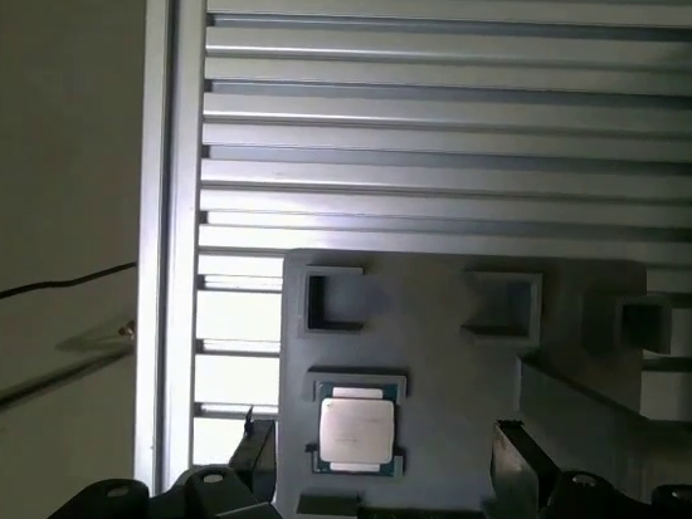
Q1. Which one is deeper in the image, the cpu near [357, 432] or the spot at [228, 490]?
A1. The cpu near [357, 432]

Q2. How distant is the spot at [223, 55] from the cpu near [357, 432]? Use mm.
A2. Roughly 239 millimetres

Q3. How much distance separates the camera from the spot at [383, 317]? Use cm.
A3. Roughly 30 centimetres

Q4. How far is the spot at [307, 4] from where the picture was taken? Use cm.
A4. Roughly 30 centimetres

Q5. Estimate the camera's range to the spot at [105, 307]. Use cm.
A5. Roughly 113 centimetres

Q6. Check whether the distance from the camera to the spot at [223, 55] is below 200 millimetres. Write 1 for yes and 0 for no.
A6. 0

